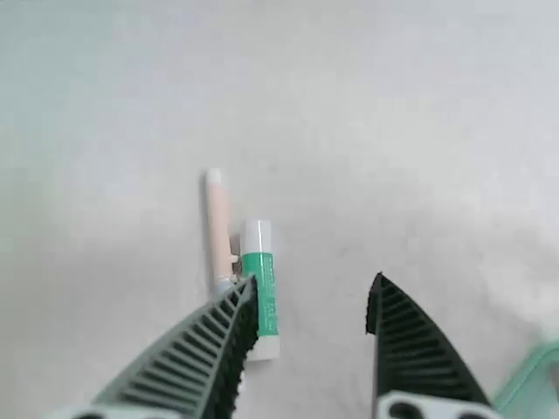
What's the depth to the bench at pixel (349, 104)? Approx. 289 mm
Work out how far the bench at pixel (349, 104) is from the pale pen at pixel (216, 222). Approx. 131 mm
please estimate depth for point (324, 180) Approx. 267 mm
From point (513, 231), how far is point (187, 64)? Approx. 257 mm
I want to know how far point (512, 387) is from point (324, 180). Approx. 164 mm
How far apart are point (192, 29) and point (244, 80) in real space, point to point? Approx. 64 mm
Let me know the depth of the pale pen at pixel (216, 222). Approx. 252 mm
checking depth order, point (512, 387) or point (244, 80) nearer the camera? Point (512, 387)
